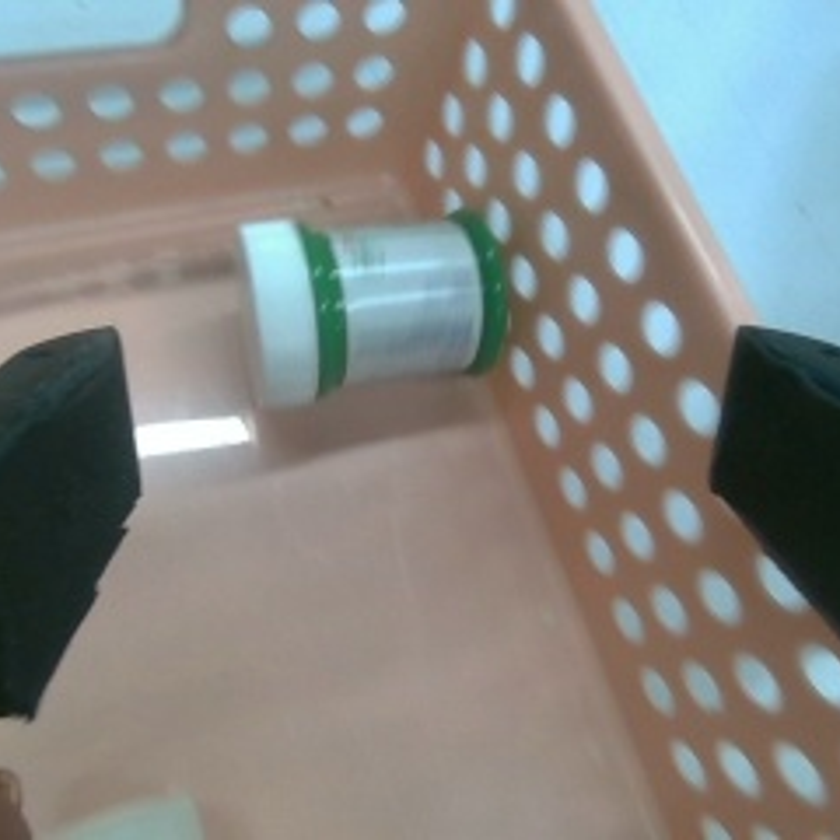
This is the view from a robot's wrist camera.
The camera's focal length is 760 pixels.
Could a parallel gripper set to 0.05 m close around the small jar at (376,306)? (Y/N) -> Y
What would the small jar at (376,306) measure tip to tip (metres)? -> 0.056 m
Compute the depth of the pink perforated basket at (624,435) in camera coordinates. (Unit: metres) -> 0.147 m
